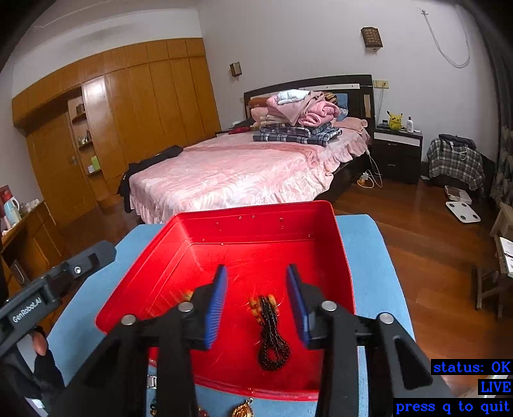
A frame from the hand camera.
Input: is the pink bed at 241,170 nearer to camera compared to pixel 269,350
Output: No.
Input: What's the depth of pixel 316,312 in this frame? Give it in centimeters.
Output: In camera coordinates, pixel 316,312 has a depth of 7.4cm.
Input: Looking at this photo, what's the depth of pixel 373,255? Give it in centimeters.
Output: Seen from the camera, pixel 373,255 lies at a depth of 24.4cm.
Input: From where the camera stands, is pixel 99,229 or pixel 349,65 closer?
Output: From the camera's viewpoint, the closer of pixel 99,229 and pixel 349,65 is pixel 349,65.
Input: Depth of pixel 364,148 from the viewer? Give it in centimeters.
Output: Pixel 364,148 is at a depth of 150.8cm.
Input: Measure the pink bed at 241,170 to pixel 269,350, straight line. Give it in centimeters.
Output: The estimated distance from pixel 269,350 to the pink bed at 241,170 is 77.4cm.
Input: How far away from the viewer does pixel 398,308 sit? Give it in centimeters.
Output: Looking through the camera, pixel 398,308 is about 16.3cm away.
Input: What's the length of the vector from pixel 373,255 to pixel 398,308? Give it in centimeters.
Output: Pixel 398,308 lies at a distance from pixel 373,255 of about 9.5cm.
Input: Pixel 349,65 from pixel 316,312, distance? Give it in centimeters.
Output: Between pixel 349,65 and pixel 316,312, the distance is 240.9cm.
